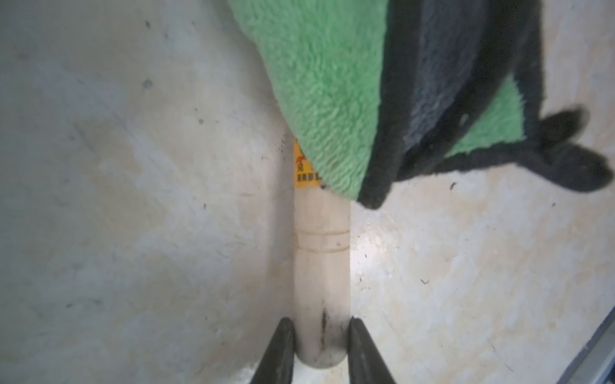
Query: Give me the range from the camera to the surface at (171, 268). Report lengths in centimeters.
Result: 8.4
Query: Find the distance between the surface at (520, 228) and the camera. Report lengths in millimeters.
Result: 135
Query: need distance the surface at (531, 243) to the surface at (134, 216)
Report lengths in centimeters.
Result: 21.6
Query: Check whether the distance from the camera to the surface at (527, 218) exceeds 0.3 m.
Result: no
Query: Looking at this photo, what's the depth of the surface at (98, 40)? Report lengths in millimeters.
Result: 72
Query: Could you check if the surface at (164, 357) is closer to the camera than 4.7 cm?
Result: no
